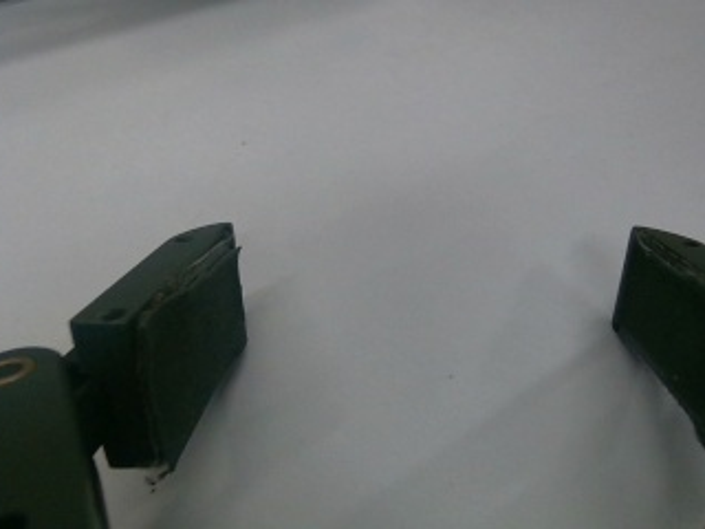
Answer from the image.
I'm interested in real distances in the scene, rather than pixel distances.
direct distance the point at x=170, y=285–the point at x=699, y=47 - 7.3 inches.
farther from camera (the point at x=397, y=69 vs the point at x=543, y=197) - The point at x=397, y=69.
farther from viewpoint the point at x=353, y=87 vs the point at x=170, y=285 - The point at x=353, y=87.
